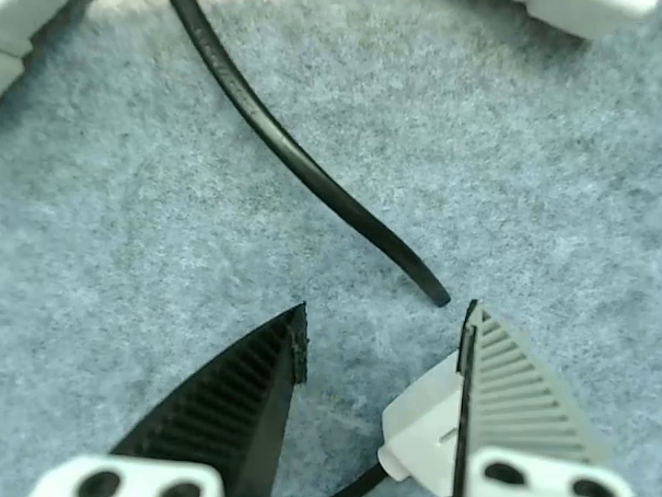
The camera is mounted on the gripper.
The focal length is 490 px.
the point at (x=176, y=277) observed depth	14.3 centimeters.
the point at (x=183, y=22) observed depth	10.4 centimeters.
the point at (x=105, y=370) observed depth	15.2 centimeters.
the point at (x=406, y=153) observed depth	13.4 centimeters.
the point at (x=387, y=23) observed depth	12.5 centimeters.
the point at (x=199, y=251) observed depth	14.1 centimeters.
